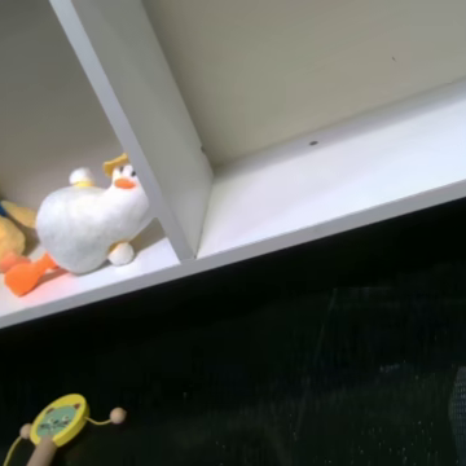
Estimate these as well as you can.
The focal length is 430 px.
Determine if the end effector, advanced 7cm along its pointing direction, would still be short of the small yellow rattle drum at <61, 421>. Yes or no?
Yes.
Shift the hand to face the small yellow rattle drum at <61, 421>: how much over and up or down? Measure in cm. Digits only. Count left and up as positive.
11.6, -21.5
Which direction, left or right, aligns the end effector with the white goose plush at <92, 218>?
left
Distance the end effector must still advance to draw even with the white goose plush at <92, 218>? Measure in cm. Digits only.
23.9
